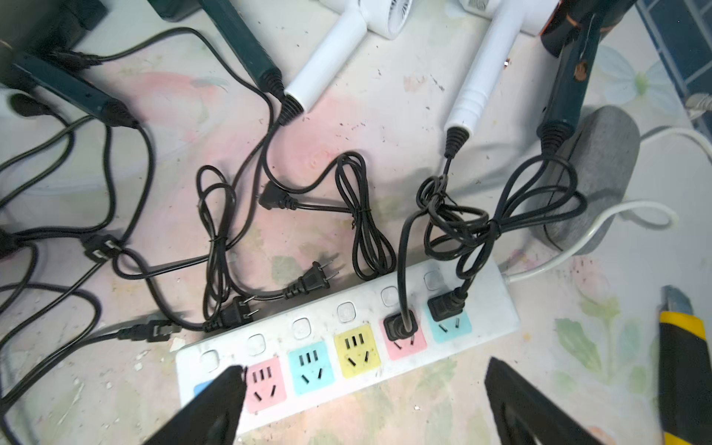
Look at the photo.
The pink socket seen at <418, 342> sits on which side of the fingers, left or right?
right
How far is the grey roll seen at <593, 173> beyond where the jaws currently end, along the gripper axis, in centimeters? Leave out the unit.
17.0
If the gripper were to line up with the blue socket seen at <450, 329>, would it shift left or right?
right
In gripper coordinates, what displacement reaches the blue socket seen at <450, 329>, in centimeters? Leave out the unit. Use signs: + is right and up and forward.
8.0, -8.2, 9.7
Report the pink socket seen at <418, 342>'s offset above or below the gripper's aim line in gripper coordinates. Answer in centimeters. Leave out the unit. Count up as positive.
-9.0
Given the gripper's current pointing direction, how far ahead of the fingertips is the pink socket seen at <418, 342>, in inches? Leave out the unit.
3.6
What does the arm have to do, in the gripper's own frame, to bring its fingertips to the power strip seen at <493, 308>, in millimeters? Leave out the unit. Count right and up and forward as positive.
119, -69, 107
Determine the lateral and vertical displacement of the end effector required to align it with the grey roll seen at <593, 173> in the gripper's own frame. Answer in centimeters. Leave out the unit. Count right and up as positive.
21.9, 2.7
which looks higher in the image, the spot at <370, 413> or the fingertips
The fingertips.
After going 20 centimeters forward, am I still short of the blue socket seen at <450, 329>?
No.
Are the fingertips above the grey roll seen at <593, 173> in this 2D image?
No.
